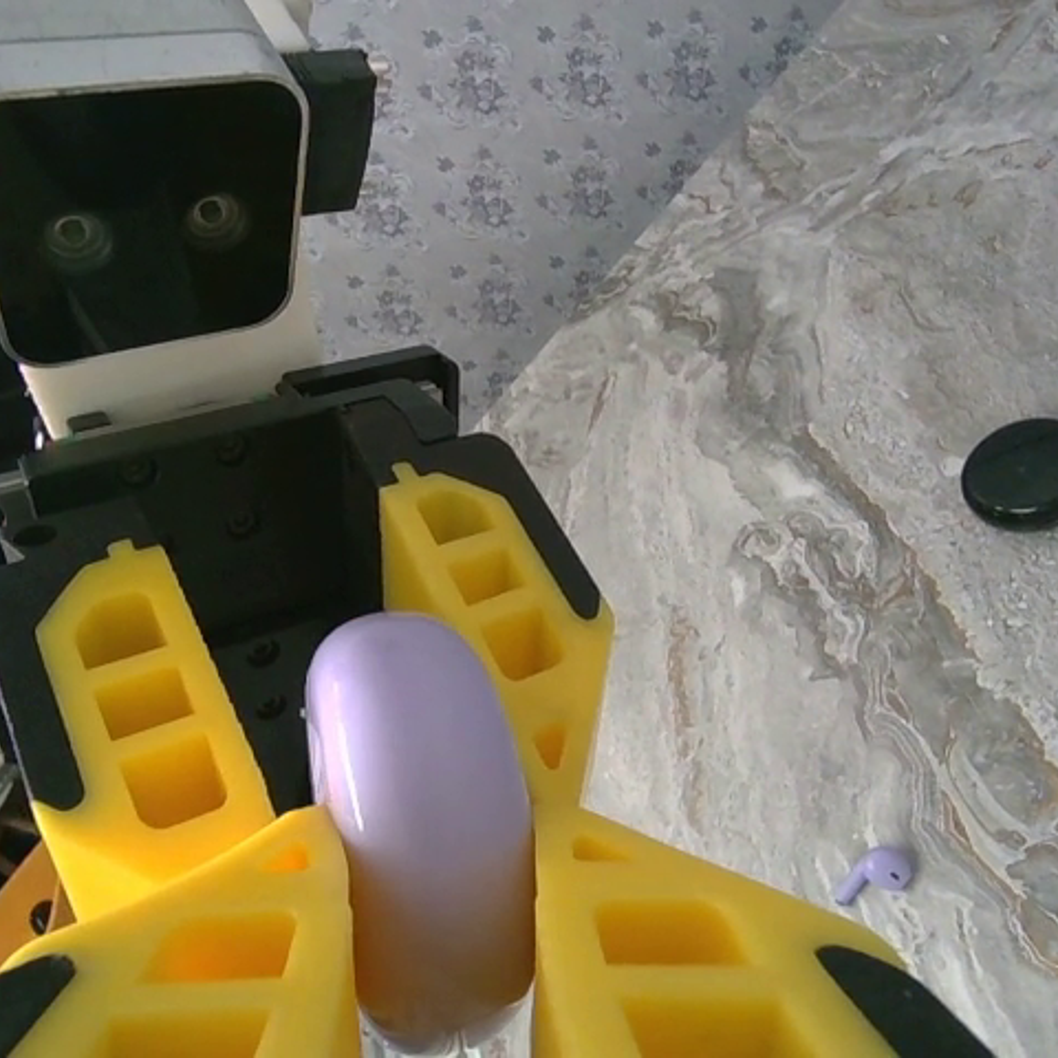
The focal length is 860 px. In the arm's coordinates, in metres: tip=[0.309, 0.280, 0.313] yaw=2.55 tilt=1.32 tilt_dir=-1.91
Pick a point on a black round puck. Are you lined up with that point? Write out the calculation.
Black round puck: pixel (1034, 472)
Spot straight below the gripper: (442, 855)
Gap right in the picture ≈ 0.069 m
Gap up in the picture ≈ 0.213 m
Picture right, in the arm's axes = (cos(yaw), sin(yaw)) = (cos(2.55), sin(2.55)) = (-0.830, 0.558)
Picture up, in the arm's axes = (-sin(yaw), cos(yaw)) = (-0.558, -0.830)
Move = gap right × picture right + gap up × picture up = 0.069 × (-0.830, 0.558) + 0.213 × (-0.558, -0.830) = (-0.176, -0.138) m
Target = tip + move = (0.309, 0.280) + (-0.176, -0.138) = (0.133, 0.142) m
Length of the move = √((-0.176)² + (-0.138)²) = 0.224 m
Lined up (within 0.02 m)? 0.224 ≥ 0.02, so no
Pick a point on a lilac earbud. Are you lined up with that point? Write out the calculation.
Lilac earbud: pixel (887, 869)
Spot straight below the gripper: (442, 855)
Gap right in the picture ≈ -0.049 m (measured parallel to the ground, though from here the point appears right of the landing spot)
Gap up in the picture ≈ 0.095 m
Picture right, in the arm's axes = (cos(yaw), sin(yaw)) = (cos(2.55), sin(2.55)) = (-0.830, 0.558)
Picture up, in the arm's axes = (-sin(yaw), cos(yaw)) = (-0.558, -0.830)
Move = gap right × picture right + gap up × picture up = -0.049 × (-0.830, 0.558) + 0.095 × (-0.558, -0.830) = (-0.012, -0.106) m
Target = tip + move = (0.309, 0.280) + (-0.012, -0.106) = (0.297, 0.174) m
Length of the move = √((-0.012)² + (-0.106)²) = 0.107 m
Lined up (within 0.02 m)? 0.107 ≥ 0.02, so no
